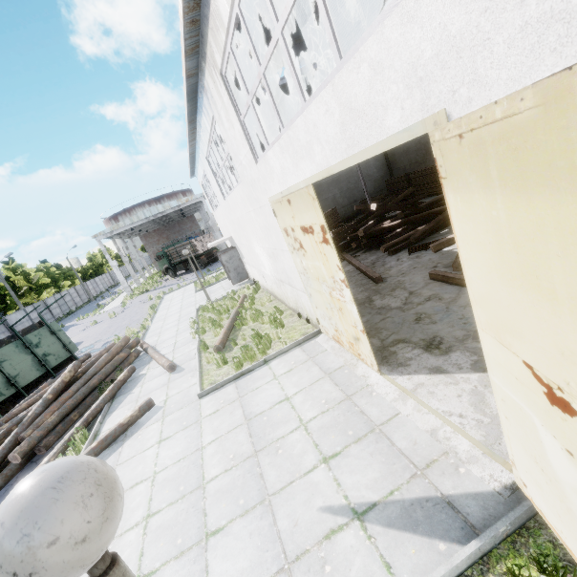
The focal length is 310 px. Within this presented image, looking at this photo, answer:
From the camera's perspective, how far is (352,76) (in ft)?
10.1

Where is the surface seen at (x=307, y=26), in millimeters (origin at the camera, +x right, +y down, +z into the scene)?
(570, -8063, 9256)

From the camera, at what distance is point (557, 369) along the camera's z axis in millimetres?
1939

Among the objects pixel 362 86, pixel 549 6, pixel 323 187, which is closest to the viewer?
pixel 549 6

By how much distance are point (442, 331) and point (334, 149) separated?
15.3 feet

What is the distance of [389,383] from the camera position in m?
5.77

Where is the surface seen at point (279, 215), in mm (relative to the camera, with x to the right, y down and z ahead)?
(-223, -1794, 7449)

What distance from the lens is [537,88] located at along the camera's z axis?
1324mm

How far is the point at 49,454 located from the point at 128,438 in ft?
7.00

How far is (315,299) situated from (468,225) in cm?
560

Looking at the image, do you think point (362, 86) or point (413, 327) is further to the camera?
point (413, 327)

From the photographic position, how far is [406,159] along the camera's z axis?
25173mm

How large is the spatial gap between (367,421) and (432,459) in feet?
3.98

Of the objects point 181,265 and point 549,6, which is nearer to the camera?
point 549,6

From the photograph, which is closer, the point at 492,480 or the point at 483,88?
the point at 483,88

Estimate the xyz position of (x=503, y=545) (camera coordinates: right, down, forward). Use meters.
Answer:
(2.16, 2.58, 3.09)

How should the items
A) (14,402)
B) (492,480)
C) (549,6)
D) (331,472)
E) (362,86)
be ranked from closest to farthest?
(549,6)
(362,86)
(492,480)
(331,472)
(14,402)

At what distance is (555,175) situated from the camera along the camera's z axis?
55.2 inches

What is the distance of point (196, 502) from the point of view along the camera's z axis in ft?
16.7

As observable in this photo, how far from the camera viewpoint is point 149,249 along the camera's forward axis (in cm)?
5670

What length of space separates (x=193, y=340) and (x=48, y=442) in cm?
546

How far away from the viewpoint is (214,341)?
38.8ft

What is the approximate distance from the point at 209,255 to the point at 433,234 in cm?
2795
